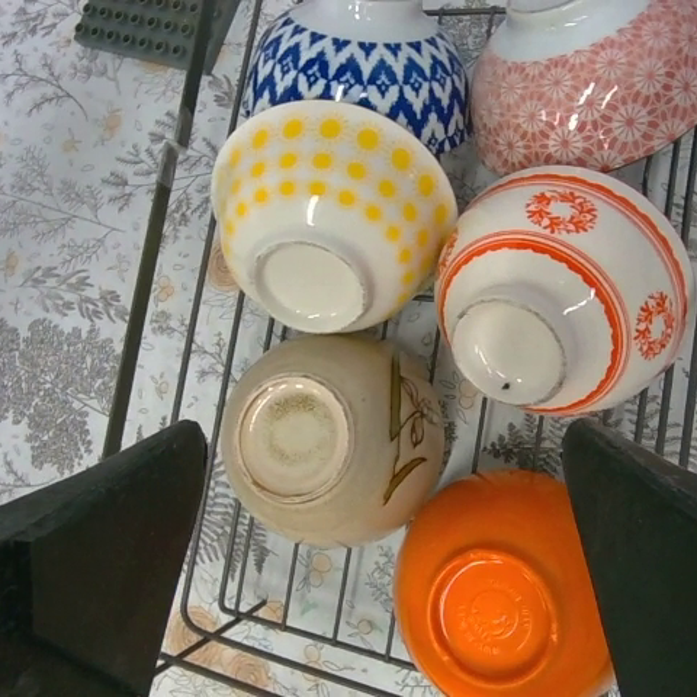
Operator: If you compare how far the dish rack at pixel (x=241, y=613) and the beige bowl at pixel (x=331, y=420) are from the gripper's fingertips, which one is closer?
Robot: the beige bowl
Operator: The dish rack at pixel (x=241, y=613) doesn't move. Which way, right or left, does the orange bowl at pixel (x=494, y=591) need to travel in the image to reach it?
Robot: left
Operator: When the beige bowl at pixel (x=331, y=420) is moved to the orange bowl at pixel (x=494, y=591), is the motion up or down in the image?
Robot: down
